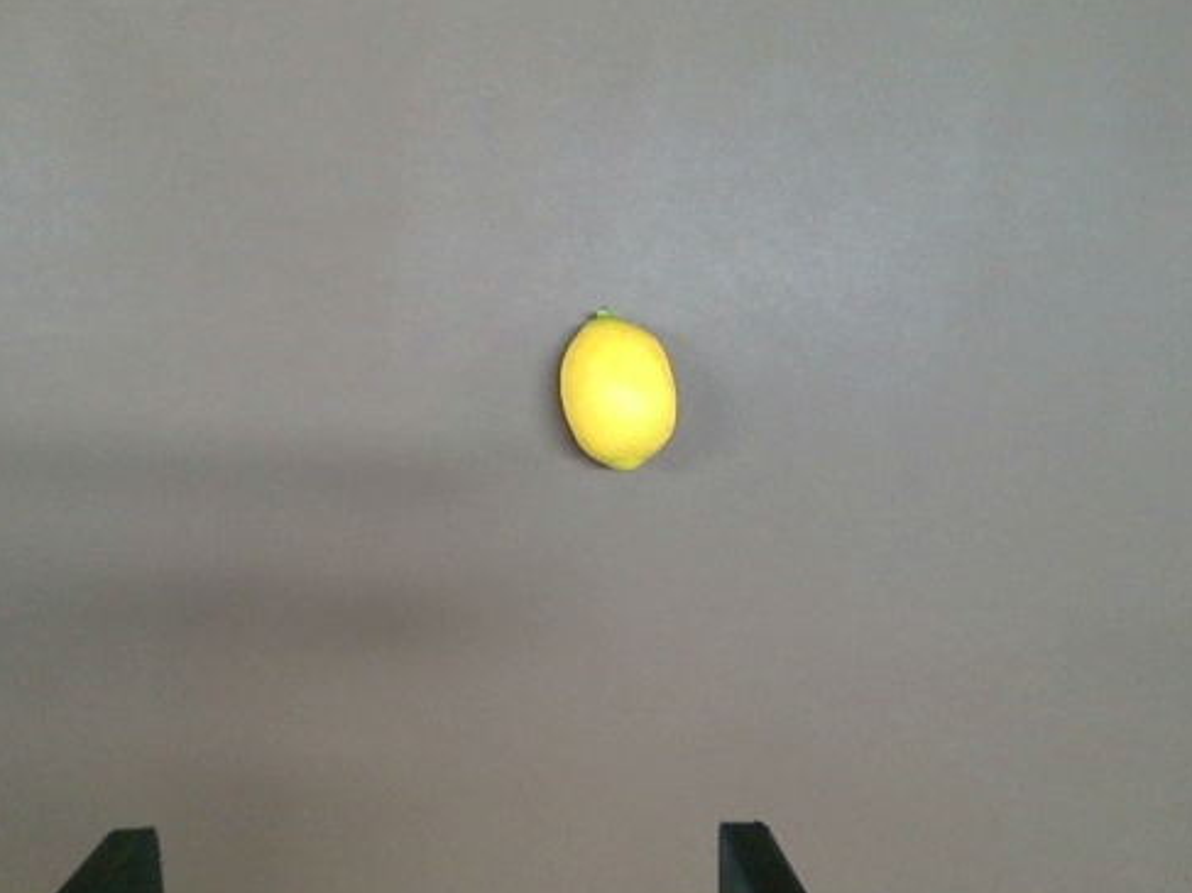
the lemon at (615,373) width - 7.6 centimetres
